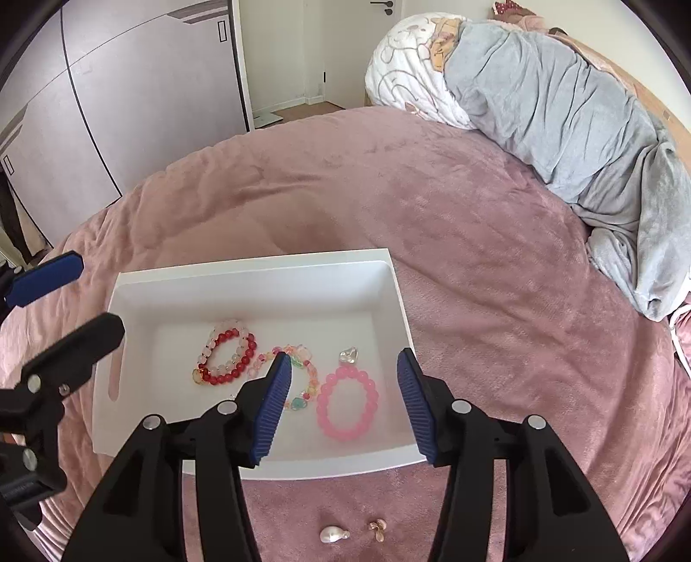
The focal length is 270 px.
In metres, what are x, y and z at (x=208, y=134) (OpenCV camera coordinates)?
(-0.830, -0.928, 1.261)

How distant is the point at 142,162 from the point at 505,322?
1.772 metres

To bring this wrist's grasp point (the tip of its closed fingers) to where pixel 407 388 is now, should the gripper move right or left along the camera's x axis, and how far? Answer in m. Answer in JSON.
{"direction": "right", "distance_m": 0.024}

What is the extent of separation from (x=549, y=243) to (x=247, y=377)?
1.809 feet

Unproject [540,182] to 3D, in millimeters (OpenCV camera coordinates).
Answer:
(519, -280, 525)

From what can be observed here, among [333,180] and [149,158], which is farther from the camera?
[149,158]

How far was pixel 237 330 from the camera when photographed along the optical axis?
28.6 centimetres

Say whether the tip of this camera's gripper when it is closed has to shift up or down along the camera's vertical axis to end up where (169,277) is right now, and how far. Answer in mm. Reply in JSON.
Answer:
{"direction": "up", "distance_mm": 46}

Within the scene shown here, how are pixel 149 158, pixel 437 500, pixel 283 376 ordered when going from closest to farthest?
1. pixel 283 376
2. pixel 437 500
3. pixel 149 158

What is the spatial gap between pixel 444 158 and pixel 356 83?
172.7cm

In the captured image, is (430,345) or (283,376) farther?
(430,345)

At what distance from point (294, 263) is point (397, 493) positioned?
24.2cm

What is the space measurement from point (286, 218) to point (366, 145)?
262 mm

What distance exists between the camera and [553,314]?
30.6 centimetres

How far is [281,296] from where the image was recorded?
0.866ft

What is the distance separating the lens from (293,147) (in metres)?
0.465

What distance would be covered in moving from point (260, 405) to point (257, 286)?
0.178 metres

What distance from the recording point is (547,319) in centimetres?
30.2

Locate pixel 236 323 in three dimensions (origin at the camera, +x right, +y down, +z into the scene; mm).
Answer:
(-126, 42, 288)

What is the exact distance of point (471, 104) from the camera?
1.680 ft

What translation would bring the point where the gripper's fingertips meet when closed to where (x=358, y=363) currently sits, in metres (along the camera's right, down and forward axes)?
(0.013, 0.047, 0.152)

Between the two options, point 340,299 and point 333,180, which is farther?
point 333,180

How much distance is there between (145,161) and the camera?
3.573 feet

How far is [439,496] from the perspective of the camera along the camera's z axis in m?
0.190

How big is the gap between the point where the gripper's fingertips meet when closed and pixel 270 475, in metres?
0.102

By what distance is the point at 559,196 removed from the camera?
495 millimetres

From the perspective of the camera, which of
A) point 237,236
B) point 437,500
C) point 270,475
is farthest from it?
point 237,236
